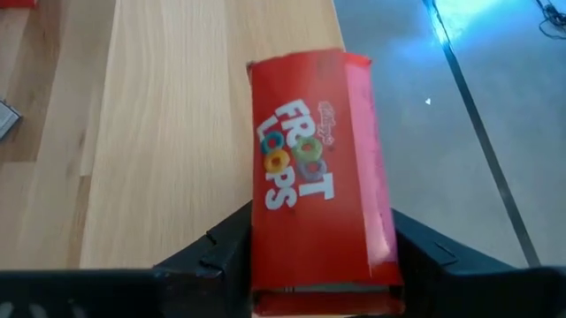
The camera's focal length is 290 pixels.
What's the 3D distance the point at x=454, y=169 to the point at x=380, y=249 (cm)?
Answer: 168.0 cm.
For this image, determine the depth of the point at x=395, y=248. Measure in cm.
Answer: 6.9 cm.
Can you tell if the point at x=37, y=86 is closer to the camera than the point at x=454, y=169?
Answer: Yes.
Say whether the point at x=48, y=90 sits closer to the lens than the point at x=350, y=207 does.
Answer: No.
